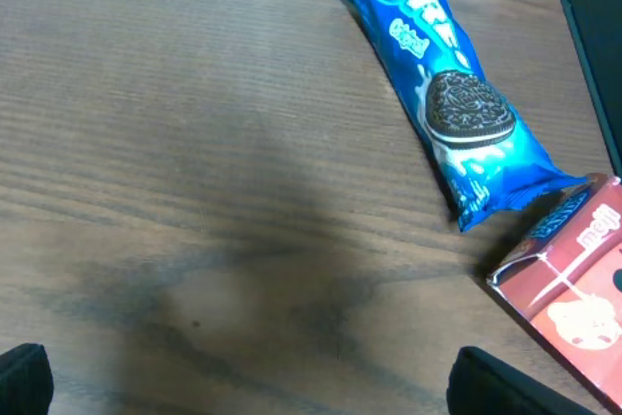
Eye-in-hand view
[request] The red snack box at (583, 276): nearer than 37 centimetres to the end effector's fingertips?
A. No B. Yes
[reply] B.
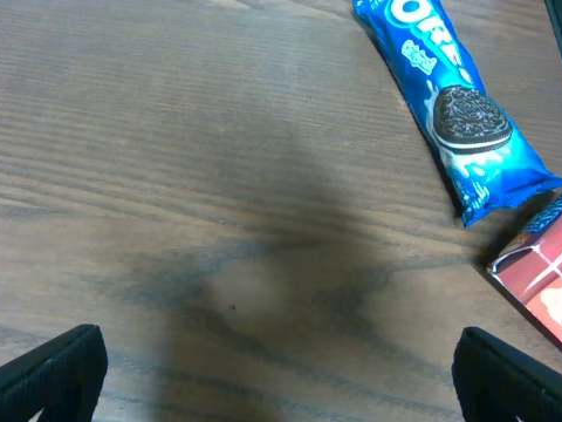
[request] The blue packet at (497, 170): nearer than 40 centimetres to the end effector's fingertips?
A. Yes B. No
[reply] A.
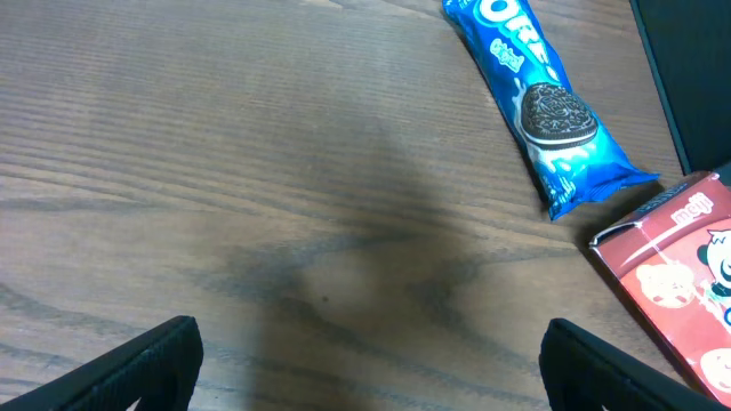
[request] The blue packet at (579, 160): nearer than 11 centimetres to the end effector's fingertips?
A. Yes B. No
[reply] B.
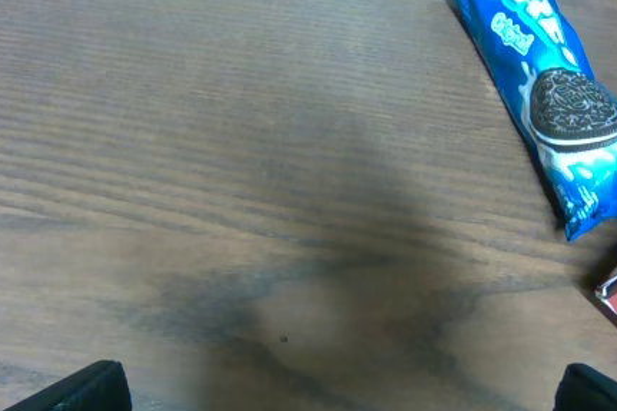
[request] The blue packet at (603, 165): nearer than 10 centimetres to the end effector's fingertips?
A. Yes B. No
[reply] B.
